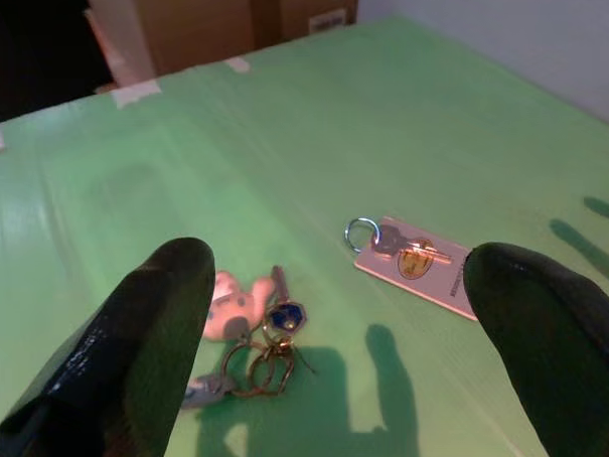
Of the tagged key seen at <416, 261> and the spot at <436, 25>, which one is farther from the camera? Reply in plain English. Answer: I'd go with the spot at <436, 25>.
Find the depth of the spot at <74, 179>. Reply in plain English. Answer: It's roughly 33.1 cm from the lens.
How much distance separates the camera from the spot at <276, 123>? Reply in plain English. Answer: It's about 37.6 cm away.
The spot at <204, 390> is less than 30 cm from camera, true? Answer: Yes
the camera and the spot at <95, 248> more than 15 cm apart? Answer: Yes
